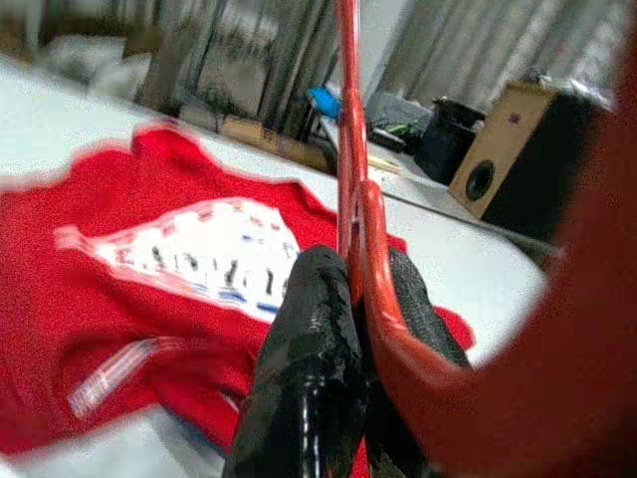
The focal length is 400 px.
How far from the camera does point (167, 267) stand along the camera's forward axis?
1.071 ft

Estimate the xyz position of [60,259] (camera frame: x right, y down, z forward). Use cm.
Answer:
(-17.1, 1.7, 27.0)

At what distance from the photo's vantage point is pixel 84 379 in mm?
211

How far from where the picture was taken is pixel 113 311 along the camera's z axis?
0.25 metres

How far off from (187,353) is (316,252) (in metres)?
0.20

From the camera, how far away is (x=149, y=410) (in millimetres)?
243

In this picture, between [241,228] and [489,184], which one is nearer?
[241,228]

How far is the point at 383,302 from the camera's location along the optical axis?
0.213 feet

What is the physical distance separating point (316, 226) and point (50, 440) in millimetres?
390

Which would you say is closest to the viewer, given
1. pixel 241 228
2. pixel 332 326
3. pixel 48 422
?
pixel 332 326

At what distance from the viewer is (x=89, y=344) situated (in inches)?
8.53

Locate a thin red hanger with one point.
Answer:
[345,119]

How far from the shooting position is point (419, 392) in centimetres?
6.4

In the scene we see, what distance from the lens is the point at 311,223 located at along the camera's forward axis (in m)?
0.56

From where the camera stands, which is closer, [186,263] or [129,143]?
[186,263]

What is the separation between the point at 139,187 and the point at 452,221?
2.297 feet

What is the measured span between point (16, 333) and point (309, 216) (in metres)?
0.41

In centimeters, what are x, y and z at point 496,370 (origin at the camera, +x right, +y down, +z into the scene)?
(2.4, 1.9, 5.5)
